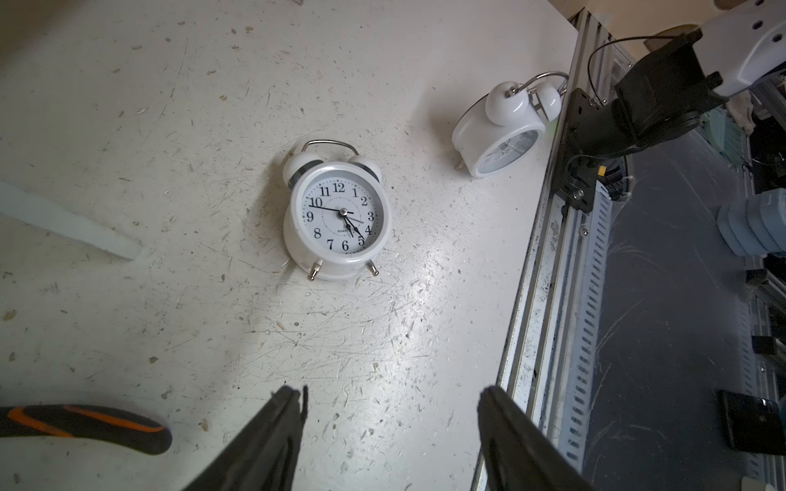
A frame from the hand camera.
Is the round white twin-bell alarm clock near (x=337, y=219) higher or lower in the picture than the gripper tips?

higher

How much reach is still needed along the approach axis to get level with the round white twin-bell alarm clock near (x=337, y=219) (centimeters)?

14.0 cm

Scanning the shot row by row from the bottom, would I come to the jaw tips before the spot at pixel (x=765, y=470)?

no

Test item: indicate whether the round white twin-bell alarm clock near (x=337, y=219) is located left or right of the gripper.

left

